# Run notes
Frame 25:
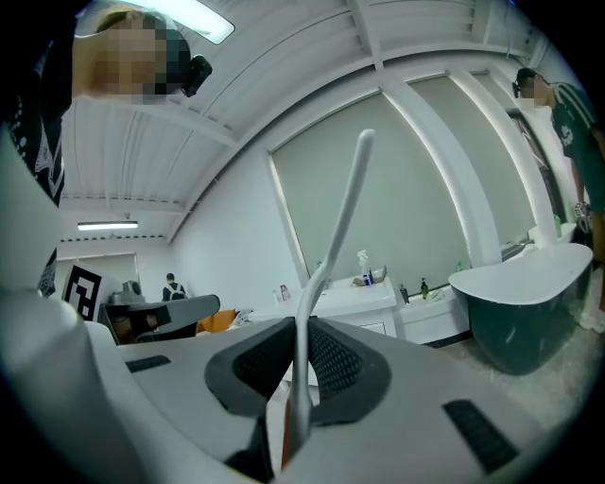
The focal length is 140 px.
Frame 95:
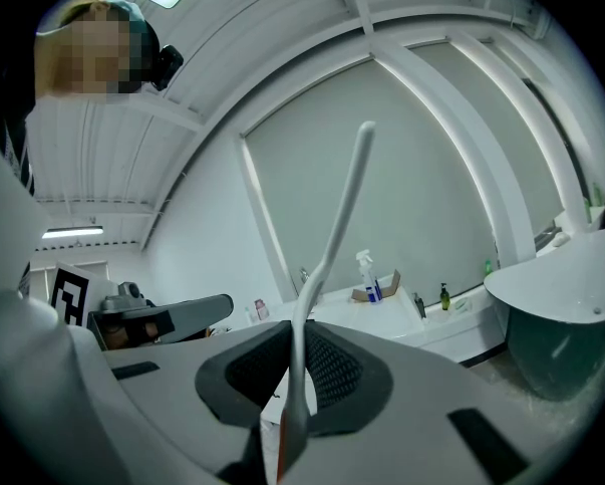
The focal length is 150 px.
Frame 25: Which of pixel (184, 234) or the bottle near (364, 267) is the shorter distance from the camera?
That would be the bottle near (364, 267).
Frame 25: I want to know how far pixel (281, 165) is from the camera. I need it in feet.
Looks like 5.3 ft.
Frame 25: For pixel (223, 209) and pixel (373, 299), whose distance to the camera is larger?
Pixel (223, 209) is further away.
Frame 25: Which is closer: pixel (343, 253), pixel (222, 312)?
Pixel (343, 253) is nearer.
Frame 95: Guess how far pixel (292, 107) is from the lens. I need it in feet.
Looks like 3.8 ft.
